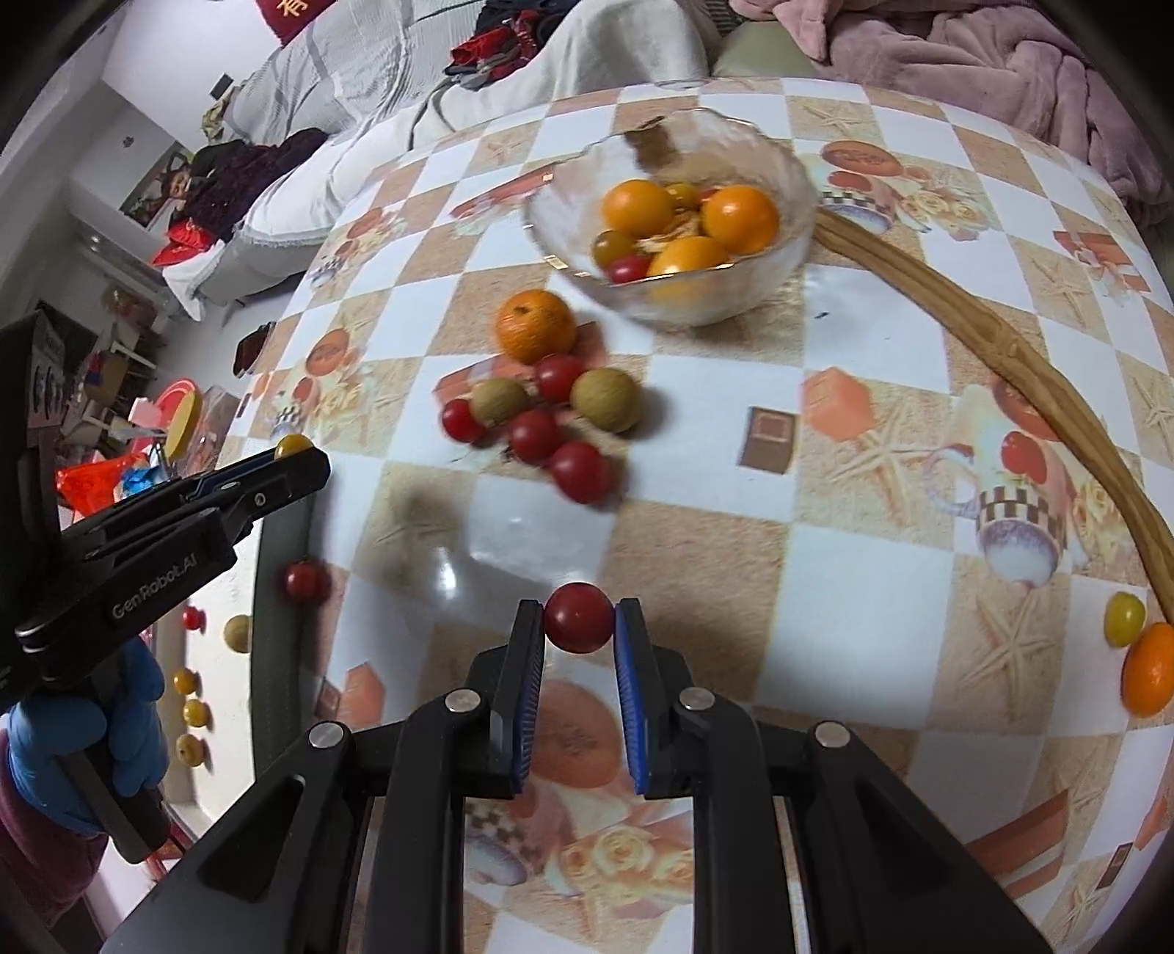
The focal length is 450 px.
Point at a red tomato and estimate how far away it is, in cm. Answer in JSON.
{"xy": [580, 472], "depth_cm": 16.2}
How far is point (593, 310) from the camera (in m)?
0.204
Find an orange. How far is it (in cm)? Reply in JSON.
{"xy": [532, 323], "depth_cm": 18.0}
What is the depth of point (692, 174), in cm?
19.0
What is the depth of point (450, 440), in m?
0.213
